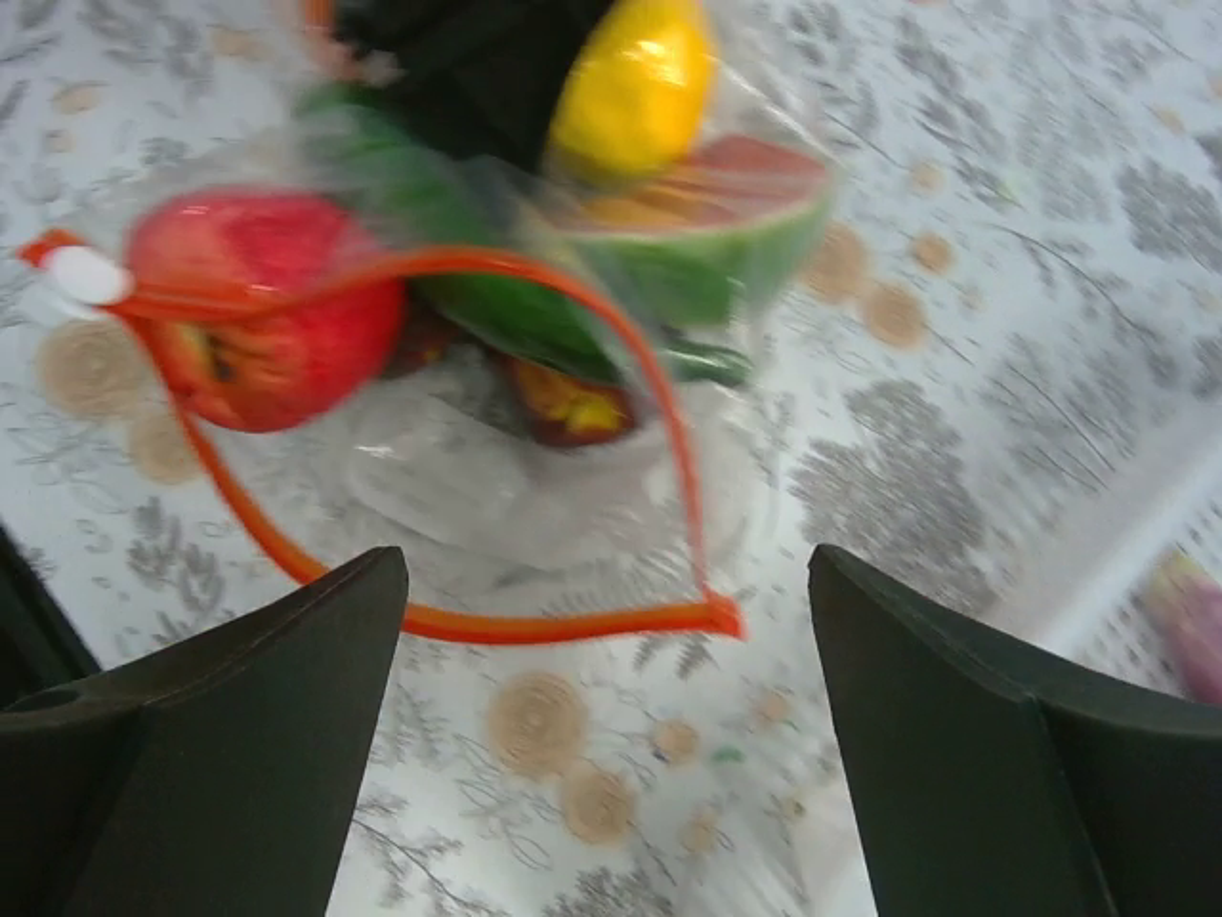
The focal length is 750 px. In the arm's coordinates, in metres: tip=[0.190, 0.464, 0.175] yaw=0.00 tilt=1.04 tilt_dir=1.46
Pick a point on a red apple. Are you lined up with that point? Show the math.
Red apple: pixel (260, 373)
Going straight down, the gripper lands at: (540, 573)
Error right in the picture ≈ -0.081 m
Error up in the picture ≈ 0.048 m
Picture right, in the arm's axes = (cos(yaw), sin(yaw)) = (cos(0.00), sin(0.00)) = (1.000, 0.000)
Picture up, in the arm's axes = (-sin(yaw), cos(yaw)) = (0.000, 1.000)
Move = error right × picture right + error up × picture up = -0.081 × (1.000, 0.000) + 0.048 × (0.000, 1.000) = (-0.081, 0.048) m
Goal = tip + move = (0.190, 0.464) + (-0.081, 0.048) = (0.109, 0.512) m
Distance to move = √((-0.081)² + 0.048²) = 0.094 m
Lined up (within 0.02 m)? 0.094 ≥ 0.02, so no
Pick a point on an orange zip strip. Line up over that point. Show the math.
Orange zip strip: pixel (155, 304)
Going straight down, the gripper lands at: (540, 573)
Error right in the picture ≈ -0.104 m
Error up in the picture ≈ 0.062 m
Picture right, in the arm's axes = (cos(yaw), sin(yaw)) = (cos(0.00), sin(0.00)) = (1.000, 0.000)
Picture up, in the arm's axes = (-sin(yaw), cos(yaw)) = (0.000, 1.000)
Move = error right × picture right + error up × picture up = -0.104 × (1.000, 0.000) + 0.062 × (0.000, 1.000) = (-0.104, 0.062) m
Goal = tip + move = (0.190, 0.464) + (-0.104, 0.062) = (0.086, 0.526) m
Distance to move = √((-0.104)² + 0.062²) = 0.121 m
Already lined up (within 0.02 m)? 0.121 ≥ 0.02, so no
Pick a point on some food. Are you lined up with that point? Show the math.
Food: pixel (634, 100)
Going straight down, the gripper lands at: (540, 573)
Error right in the picture ≈ 0.026 m
Error up in the picture ≈ 0.167 m
Picture right, in the arm's axes = (cos(yaw), sin(yaw)) = (cos(0.00), sin(0.00)) = (1.000, 0.000)
Picture up, in the arm's axes = (-sin(yaw), cos(yaw)) = (0.000, 1.000)
Move = error right × picture right + error up × picture up = 0.026 × (1.000, 0.000) + 0.167 × (0.000, 1.000) = (0.026, 0.167) m
Goal = tip + move = (0.190, 0.464) + (0.026, 0.167) = (0.216, 0.631) m
Distance to move = √(0.026² + 0.167²) = 0.169 m
Lined up (within 0.02 m)? 0.169 ≥ 0.02, so no
